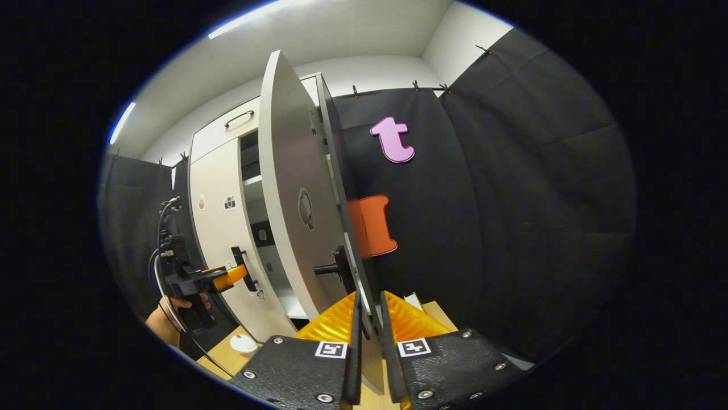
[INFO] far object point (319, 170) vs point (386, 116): point (386, 116)
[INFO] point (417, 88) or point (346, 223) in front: point (346, 223)
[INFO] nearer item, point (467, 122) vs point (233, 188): point (233, 188)
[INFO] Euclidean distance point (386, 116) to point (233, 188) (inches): 35.0
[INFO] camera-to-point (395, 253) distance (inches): 35.4
